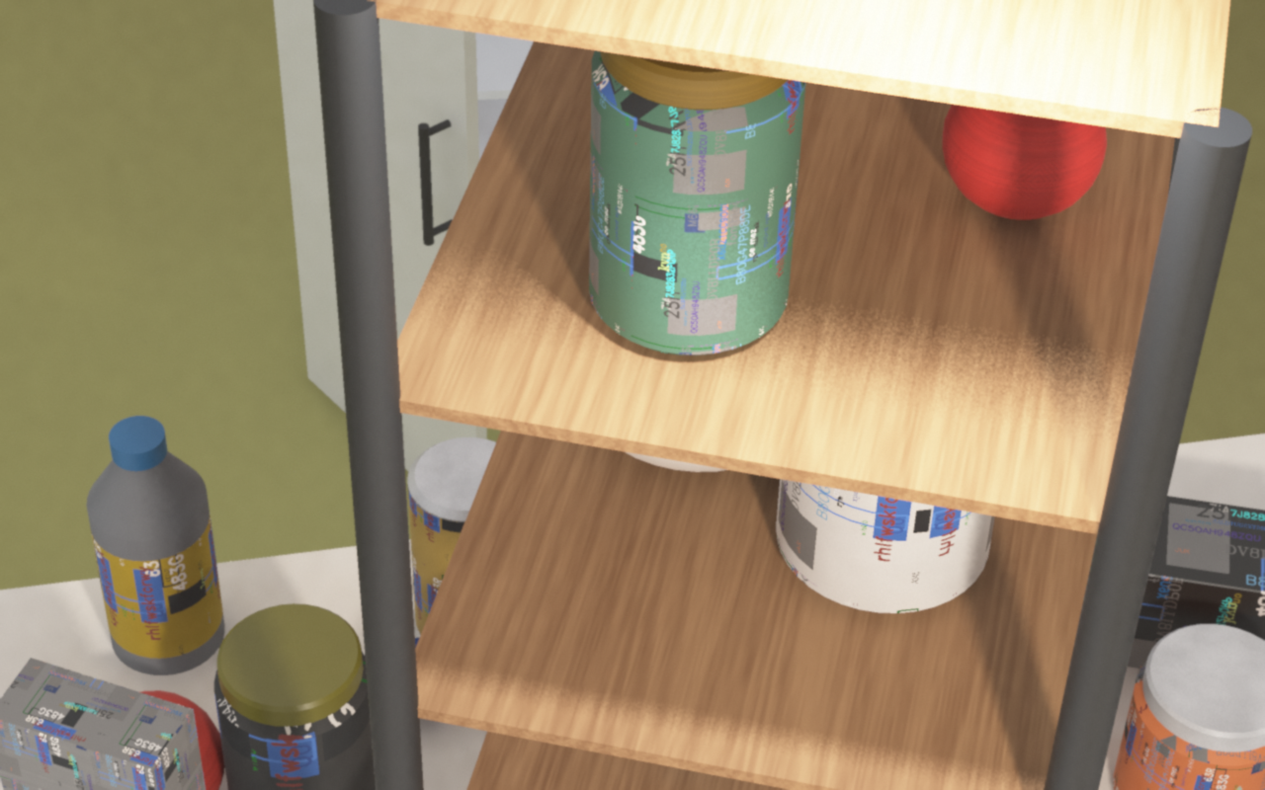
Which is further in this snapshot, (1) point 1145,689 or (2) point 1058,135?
(1) point 1145,689

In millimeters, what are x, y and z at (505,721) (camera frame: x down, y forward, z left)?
(128, 981, 50)

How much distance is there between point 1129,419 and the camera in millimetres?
795

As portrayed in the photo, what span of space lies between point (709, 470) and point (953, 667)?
0.14 meters

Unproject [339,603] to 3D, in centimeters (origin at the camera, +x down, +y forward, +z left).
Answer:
(12.4, 147.8, 17.3)

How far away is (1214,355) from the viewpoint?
3038mm

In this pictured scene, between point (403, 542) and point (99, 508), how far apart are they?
1.624ft

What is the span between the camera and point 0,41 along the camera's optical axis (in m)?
3.47

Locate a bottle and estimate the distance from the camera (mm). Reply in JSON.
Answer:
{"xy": [155, 553], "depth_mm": 1368}

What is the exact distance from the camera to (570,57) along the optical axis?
1.03 m

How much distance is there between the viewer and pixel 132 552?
1.37 metres

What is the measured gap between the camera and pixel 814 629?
1020 mm

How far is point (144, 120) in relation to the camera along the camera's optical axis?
3.34 meters

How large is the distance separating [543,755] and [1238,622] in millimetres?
451

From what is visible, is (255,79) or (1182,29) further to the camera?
(255,79)

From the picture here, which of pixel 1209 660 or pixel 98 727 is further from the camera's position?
pixel 1209 660

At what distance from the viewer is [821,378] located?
0.89 meters

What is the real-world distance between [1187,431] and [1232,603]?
156.8cm
